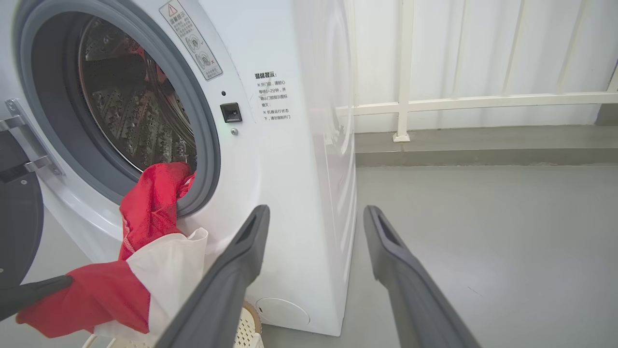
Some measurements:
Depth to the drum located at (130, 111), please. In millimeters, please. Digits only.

554

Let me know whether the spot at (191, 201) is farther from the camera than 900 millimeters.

No.

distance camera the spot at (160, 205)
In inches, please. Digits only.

14.6

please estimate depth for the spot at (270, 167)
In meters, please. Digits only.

0.260

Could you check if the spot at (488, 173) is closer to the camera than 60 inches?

Yes.

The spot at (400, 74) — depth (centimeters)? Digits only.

89.5

